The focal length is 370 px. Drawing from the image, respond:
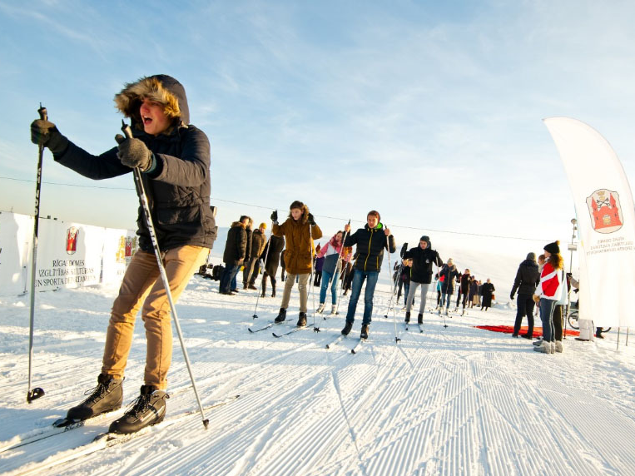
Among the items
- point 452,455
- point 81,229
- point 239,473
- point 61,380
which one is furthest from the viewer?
point 81,229

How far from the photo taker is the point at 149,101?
2331mm

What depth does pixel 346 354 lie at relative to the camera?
15.3 feet

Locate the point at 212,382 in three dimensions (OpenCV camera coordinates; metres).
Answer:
(-0.89, 1.23, 3.21)

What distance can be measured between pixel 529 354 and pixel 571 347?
5.93ft

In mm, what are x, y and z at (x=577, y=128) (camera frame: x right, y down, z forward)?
(4520, -1900, 6296)

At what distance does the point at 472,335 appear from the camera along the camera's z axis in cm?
757

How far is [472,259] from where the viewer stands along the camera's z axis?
7583 cm

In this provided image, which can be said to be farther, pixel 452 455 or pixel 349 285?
pixel 349 285

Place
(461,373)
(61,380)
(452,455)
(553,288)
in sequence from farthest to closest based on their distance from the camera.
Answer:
(553,288)
(461,373)
(61,380)
(452,455)

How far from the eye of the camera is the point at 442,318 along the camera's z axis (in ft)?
35.3

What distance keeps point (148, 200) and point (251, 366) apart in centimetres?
217

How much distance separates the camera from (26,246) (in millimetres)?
6713

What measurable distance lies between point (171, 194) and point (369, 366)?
297 centimetres

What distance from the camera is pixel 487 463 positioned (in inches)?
84.4

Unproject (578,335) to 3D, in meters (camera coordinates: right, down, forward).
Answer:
(6.66, 2.50, 9.22)

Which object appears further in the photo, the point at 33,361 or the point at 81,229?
the point at 81,229

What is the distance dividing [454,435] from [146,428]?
76.7 inches

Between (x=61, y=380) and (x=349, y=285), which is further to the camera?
(x=349, y=285)

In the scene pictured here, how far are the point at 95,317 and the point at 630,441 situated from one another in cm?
656

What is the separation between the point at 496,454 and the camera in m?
2.26

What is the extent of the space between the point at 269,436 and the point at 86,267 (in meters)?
7.90

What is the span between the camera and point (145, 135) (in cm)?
245
